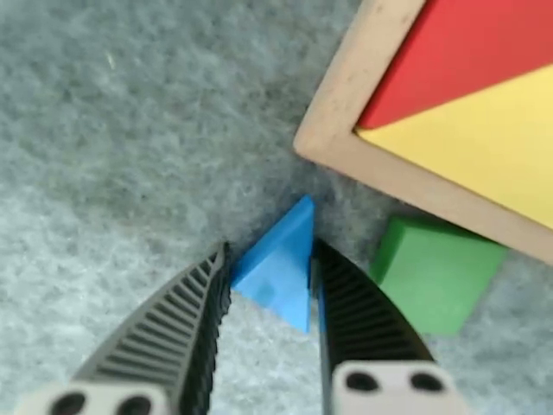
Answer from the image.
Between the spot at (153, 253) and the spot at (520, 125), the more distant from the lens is the spot at (153, 253).
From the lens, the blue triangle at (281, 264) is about 4.4 inches away.
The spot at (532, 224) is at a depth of 4.3 inches.
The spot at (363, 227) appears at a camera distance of 4.6 inches.
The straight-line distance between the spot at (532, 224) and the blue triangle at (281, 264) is 2.8 inches.
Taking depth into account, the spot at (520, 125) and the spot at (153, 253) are 4.0 inches apart.
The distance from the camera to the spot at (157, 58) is 3.6 inches.
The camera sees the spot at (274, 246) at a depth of 4.2 inches.
